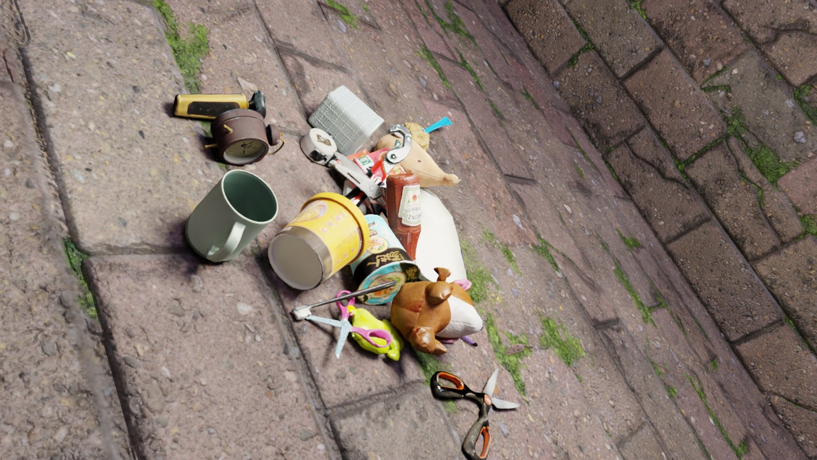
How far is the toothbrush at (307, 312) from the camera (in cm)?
86.8
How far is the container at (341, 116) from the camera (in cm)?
115.1
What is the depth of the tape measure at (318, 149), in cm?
108.4
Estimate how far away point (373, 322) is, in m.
0.885
